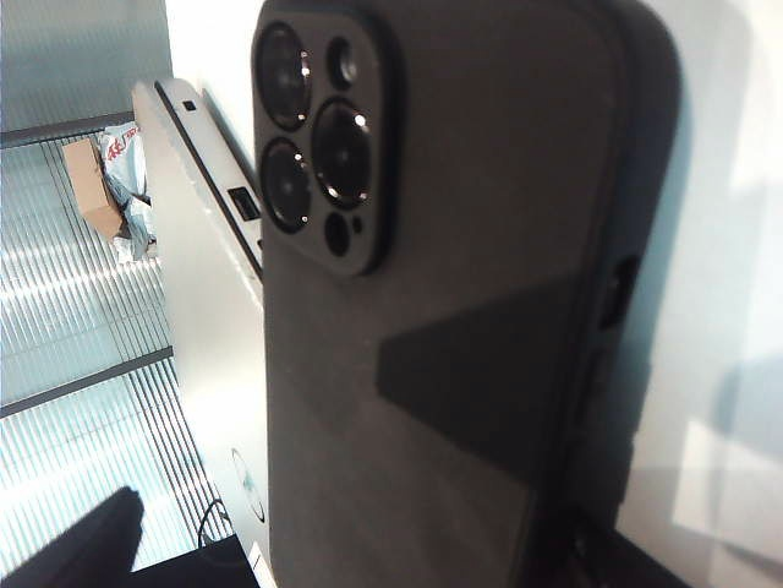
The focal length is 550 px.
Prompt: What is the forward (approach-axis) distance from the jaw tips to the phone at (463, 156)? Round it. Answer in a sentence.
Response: Depth-wise, along the approach, the phone at (463, 156) lies in front of the fingers by 0.01 m.

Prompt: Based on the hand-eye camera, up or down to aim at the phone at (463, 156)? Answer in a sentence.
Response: In the camera picture, the vertical way to aim at the phone at (463, 156) is up.

